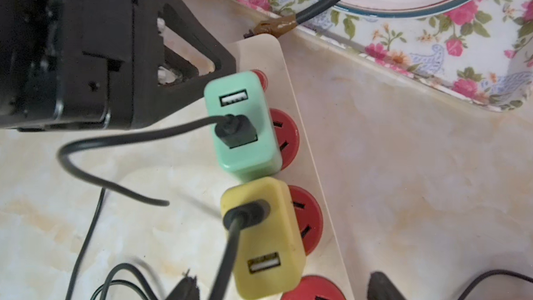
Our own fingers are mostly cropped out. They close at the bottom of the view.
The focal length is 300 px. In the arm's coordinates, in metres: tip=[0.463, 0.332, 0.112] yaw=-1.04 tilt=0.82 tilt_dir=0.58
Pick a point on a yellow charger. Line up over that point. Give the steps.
Yellow charger: pixel (264, 236)
Where the gripper would land: (287, 286)
Error right in the image ~ -0.009 m
Error up in the image ~ 0.017 m
Image right, in the arm's axes = (cos(yaw), sin(yaw)) = (cos(-1.04), sin(-1.04)) = (0.506, -0.862)
Image up, in the arm's axes = (-sin(yaw), cos(yaw)) = (0.862, 0.506)
Move = error right * image right + error up * image up = -0.009 * (0.506, -0.862) + 0.017 * (0.862, 0.506) = (0.010, 0.016) m
Goal = tip + move = (0.463, 0.332) + (0.010, 0.016) = (0.473, 0.348) m
Distance to move = sqrt(0.010**2 + 0.016**2) = 0.019 m
Lined up before the move (within 0.02 m)? 0.019 < 0.02, so yes
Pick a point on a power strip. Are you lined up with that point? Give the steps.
Power strip: pixel (262, 51)
Where the gripper would land: (287, 286)
Error right in the image ~ -0.019 m
Error up in the image ~ 0.125 m
Image right, in the arm's axes = (cos(yaw), sin(yaw)) = (cos(-1.04), sin(-1.04)) = (0.506, -0.862)
Image up, in the arm's axes = (-sin(yaw), cos(yaw)) = (0.862, 0.506)
Move = error right * image right + error up * image up = -0.019 * (0.506, -0.862) + 0.125 * (0.862, 0.506) = (0.098, 0.080) m
Goal = tip + move = (0.463, 0.332) + (0.098, 0.080) = (0.561, 0.412) m
Distance to move = sqrt(0.098**2 + 0.080**2) = 0.127 m
Lined up (within 0.02 m)? 0.127 >= 0.02, so no
